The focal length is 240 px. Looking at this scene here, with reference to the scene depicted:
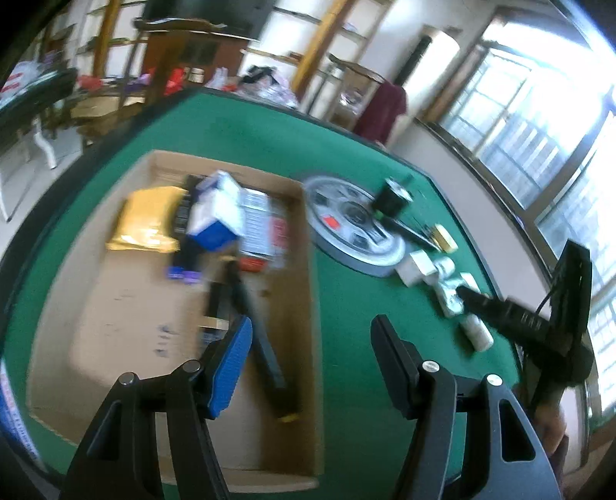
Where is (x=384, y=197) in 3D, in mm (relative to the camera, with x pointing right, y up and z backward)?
(125, 105, -368)

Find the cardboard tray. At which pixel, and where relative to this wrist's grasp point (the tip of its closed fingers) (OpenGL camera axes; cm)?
(116, 308), offset (-15.3, -0.2, -0.9)

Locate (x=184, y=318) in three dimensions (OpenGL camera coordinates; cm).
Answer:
(-9.7, -4.5, -16.3)

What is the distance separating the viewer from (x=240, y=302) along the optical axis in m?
0.182

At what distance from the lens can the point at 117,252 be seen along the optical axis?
163 millimetres

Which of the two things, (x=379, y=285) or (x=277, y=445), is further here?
(x=379, y=285)

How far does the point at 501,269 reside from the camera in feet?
3.167

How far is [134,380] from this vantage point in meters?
0.059

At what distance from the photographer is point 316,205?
32.8cm

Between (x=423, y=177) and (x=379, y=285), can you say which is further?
(x=423, y=177)

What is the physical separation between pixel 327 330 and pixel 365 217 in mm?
212

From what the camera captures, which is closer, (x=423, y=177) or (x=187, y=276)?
(x=187, y=276)

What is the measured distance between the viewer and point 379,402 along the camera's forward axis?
18.9 centimetres

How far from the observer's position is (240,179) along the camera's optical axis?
260 millimetres

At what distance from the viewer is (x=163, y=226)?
0.577 ft

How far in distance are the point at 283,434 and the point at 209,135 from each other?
16.82 inches

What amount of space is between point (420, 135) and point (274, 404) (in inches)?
83.31

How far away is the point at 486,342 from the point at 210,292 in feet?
1.213
